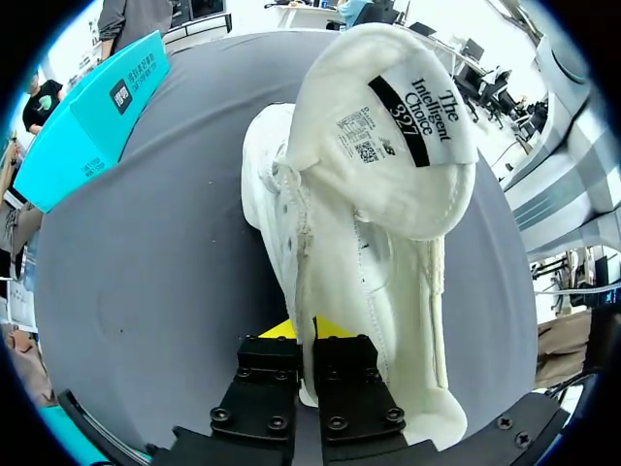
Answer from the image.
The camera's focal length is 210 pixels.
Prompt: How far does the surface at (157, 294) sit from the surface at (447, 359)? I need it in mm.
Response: 302

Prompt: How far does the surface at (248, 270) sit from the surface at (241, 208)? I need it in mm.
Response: 61

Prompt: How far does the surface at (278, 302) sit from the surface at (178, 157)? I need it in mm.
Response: 208

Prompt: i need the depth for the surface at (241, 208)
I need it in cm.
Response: 18.7

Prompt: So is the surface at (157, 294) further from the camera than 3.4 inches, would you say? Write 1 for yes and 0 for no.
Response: 1

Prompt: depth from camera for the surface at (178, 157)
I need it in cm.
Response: 20.1

